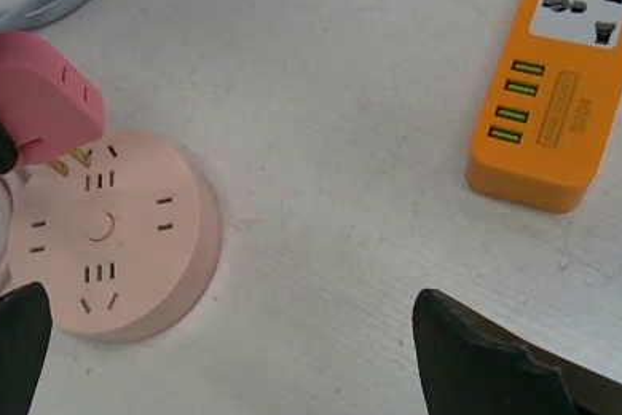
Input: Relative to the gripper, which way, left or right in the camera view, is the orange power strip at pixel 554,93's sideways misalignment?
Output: right
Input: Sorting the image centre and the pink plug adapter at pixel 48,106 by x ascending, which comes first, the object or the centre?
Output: the object
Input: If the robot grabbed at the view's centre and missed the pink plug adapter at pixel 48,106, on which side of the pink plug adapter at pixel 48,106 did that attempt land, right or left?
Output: right
